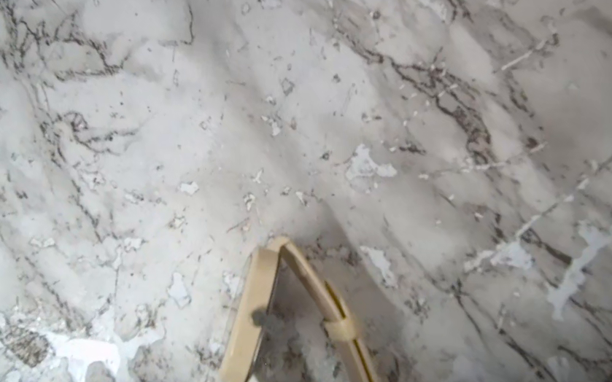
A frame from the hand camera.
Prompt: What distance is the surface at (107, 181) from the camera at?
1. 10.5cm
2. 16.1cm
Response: 2

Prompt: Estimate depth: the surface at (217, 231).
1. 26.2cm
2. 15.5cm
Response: 2

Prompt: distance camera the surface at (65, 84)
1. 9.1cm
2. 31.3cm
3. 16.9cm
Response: 3

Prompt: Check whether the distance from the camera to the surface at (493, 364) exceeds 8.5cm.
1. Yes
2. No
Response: 1

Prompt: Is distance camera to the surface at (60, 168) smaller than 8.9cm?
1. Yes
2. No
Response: 2

